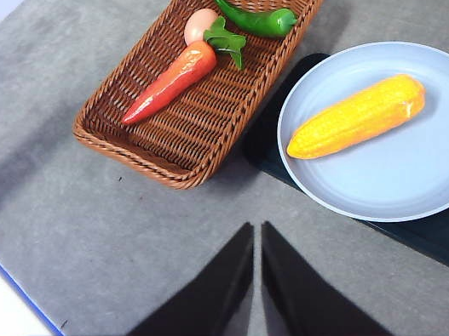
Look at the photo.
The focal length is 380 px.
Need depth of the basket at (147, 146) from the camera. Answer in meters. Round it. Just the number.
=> 0.45
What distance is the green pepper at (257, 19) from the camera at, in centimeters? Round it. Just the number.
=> 46
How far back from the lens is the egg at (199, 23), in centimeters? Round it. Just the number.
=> 48
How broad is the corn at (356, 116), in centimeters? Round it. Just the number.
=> 4
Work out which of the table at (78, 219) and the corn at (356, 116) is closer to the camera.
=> corn
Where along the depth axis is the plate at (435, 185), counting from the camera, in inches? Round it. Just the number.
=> 13
